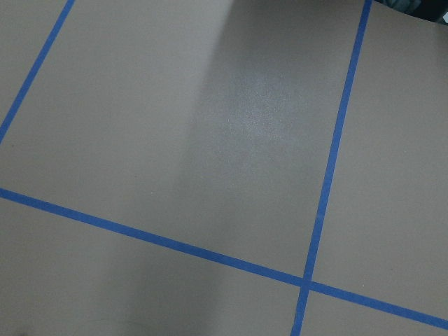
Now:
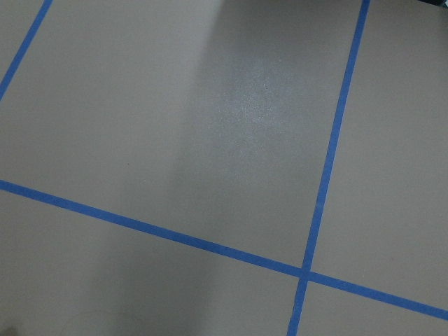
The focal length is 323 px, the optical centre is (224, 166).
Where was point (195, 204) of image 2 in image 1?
[200, 216]
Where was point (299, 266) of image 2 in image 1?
[301, 276]
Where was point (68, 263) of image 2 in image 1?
[78, 273]
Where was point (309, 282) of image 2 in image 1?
[310, 291]
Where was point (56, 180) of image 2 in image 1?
[66, 193]
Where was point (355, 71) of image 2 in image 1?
[354, 85]
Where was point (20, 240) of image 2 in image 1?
[32, 250]
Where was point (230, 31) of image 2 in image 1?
[233, 49]
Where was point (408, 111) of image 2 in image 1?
[406, 125]
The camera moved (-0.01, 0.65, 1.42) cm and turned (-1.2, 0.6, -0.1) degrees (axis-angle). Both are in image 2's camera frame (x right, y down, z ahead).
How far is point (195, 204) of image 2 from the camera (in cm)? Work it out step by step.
Same point in image 1: (200, 216)
Lens distortion: small
With the camera's turn undone = (200, 216) rotated by (1.2, -0.6, 0.1) degrees = (197, 209)
Shift in y = 209 - 204 = 5 px, too small to triangulate
Depth ~ 36.7 cm
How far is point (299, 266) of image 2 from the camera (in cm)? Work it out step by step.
Same point in image 1: (301, 276)
Lens distortion: small
With the camera's turn undone = (301, 276) rotated by (1.2, -0.6, 0.1) degrees = (297, 268)
Shift in x = 297 - 299 = -2 px, too small to triangulate
Depth ~ 35.8 cm
